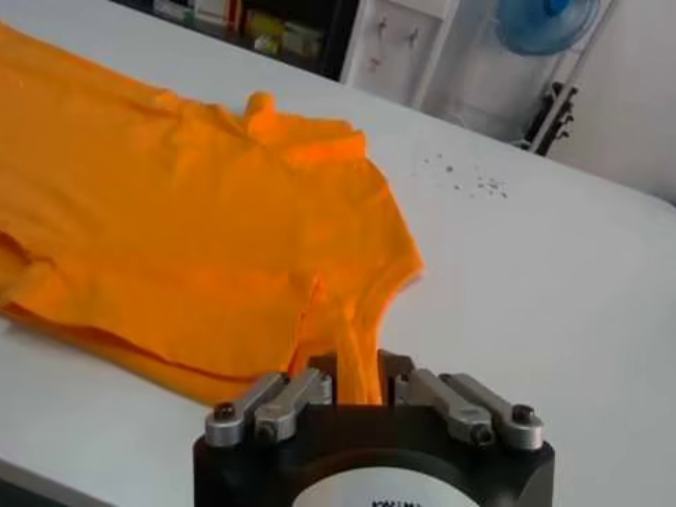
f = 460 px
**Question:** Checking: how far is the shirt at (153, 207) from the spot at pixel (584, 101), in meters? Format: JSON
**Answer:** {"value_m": 1.861}

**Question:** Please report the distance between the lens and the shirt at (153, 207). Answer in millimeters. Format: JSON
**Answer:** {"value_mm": 356}

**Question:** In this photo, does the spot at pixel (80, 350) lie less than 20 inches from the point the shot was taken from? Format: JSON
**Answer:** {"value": true}

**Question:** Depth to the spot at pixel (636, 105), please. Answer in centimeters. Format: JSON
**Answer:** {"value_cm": 172.3}

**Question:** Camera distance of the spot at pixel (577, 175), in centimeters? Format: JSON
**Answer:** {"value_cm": 63.9}

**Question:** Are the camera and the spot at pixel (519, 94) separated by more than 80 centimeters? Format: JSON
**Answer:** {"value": true}

